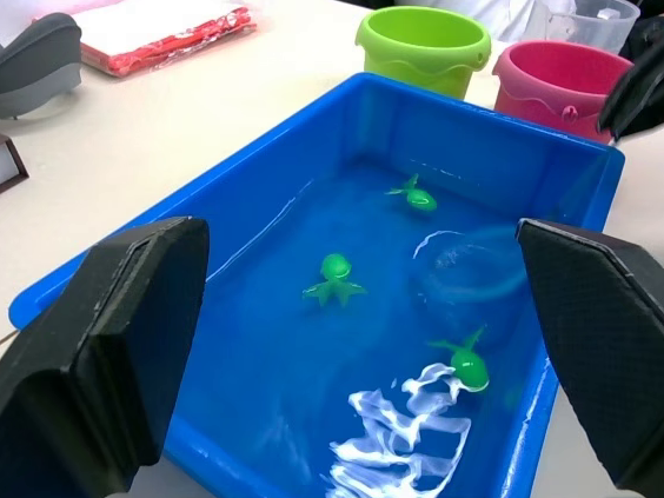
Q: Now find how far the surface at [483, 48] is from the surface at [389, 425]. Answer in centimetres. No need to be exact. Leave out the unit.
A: 31
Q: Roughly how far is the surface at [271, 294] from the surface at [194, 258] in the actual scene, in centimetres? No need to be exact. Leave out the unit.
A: 19
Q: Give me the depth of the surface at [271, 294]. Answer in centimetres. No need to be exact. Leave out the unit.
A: 27
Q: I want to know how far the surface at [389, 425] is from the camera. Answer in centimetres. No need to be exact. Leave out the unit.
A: 22
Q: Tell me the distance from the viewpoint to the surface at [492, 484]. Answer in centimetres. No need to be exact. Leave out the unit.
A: 15
